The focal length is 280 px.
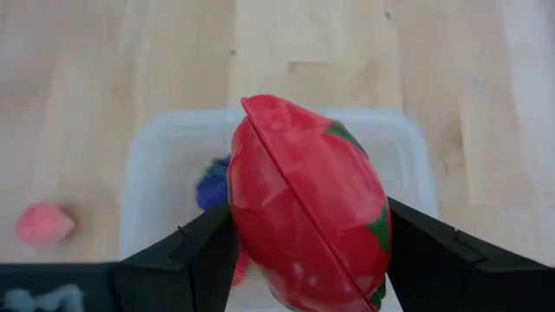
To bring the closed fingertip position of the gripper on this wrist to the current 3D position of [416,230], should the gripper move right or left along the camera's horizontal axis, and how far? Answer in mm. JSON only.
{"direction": "right", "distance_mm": 26}

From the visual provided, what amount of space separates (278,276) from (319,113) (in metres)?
0.167

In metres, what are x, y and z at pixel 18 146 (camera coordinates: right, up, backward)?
(-0.197, 0.008, -0.210)

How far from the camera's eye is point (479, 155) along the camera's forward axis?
222mm

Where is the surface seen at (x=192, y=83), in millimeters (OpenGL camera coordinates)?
(-69, 59, -226)

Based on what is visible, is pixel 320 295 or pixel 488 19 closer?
pixel 320 295

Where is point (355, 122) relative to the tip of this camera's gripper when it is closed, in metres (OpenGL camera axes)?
(0.037, 0.040, -0.065)

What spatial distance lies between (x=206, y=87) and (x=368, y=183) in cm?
18.3

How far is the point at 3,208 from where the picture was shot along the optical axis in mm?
200

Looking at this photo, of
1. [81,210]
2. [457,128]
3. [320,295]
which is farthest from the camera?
[457,128]

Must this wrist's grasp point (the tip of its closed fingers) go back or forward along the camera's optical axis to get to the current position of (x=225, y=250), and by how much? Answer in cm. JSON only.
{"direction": "back", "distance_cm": 2.8}

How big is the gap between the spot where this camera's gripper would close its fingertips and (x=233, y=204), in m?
0.038

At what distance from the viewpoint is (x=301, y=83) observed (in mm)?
229

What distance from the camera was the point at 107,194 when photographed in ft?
0.674

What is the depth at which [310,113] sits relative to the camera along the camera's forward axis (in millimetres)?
83

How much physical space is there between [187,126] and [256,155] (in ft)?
0.344

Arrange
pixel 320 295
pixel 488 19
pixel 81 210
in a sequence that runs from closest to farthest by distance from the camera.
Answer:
pixel 320 295 < pixel 81 210 < pixel 488 19

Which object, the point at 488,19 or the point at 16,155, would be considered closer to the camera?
the point at 16,155

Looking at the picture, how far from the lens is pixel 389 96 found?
23.0cm

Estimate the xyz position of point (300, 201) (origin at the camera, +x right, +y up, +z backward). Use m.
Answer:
(0.005, -0.011, -0.068)

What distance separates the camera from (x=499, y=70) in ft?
0.782

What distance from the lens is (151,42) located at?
23.2cm

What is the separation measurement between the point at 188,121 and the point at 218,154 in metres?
0.053

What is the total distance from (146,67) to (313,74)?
0.137 m

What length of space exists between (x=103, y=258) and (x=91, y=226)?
0.081 feet

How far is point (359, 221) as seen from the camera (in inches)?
2.71
